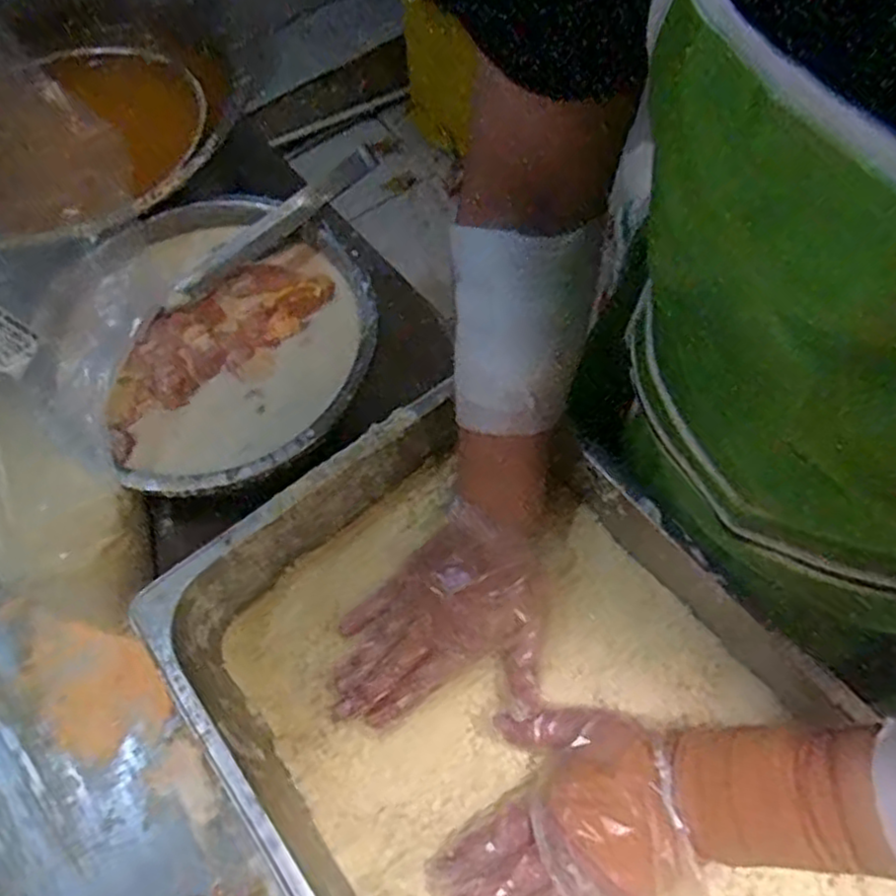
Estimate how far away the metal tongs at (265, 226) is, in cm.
58.0
